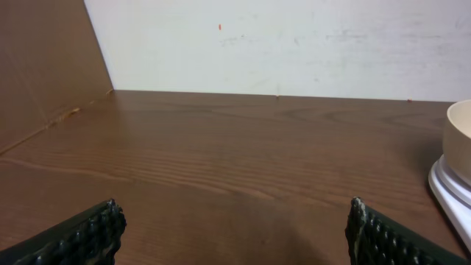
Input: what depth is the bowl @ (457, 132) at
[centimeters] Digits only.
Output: 24.9
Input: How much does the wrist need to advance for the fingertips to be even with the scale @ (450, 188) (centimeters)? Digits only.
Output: 14.7
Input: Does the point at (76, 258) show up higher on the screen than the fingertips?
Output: no
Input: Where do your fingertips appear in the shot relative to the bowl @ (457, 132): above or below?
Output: below
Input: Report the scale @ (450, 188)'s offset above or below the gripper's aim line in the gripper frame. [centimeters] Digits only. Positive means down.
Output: 10.6
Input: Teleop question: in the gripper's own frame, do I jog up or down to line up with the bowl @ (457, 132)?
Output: down
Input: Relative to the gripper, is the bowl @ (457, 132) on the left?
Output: no
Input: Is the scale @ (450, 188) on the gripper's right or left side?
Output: right
